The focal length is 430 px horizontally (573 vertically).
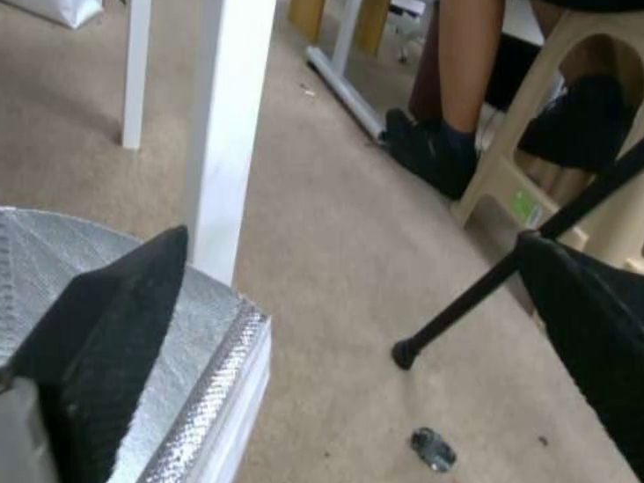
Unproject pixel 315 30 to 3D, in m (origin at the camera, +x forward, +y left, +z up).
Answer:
(1.781, 0.029, 0.667)

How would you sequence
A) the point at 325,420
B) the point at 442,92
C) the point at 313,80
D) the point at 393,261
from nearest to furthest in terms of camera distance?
the point at 325,420 → the point at 393,261 → the point at 442,92 → the point at 313,80

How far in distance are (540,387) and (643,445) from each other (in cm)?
71.1

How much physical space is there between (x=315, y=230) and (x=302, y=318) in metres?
0.199

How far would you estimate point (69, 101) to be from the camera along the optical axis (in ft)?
2.686

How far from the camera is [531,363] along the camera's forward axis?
74.9 centimetres

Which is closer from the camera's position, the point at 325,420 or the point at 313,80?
the point at 325,420

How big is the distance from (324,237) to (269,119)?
368 mm

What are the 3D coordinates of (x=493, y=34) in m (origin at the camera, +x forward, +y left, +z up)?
(0.945, -0.380, 0.345)

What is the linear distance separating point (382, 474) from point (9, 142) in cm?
68.7

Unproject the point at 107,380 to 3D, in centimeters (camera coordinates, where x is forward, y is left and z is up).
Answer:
(8.1, 4.1, -2.0)

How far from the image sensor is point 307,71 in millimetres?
1427

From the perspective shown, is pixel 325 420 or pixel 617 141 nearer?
pixel 325 420

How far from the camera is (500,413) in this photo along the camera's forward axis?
64.1 cm

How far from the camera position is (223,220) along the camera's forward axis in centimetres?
25.4

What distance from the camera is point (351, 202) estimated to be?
91.1 centimetres

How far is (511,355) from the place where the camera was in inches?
29.28

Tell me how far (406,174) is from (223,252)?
91.2cm

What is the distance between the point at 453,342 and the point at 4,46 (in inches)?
39.74

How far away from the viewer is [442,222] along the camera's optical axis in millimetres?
1006

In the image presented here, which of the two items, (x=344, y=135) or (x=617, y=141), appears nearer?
(x=617, y=141)

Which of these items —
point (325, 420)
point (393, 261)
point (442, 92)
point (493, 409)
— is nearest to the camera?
point (325, 420)

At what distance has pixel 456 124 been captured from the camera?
1046mm
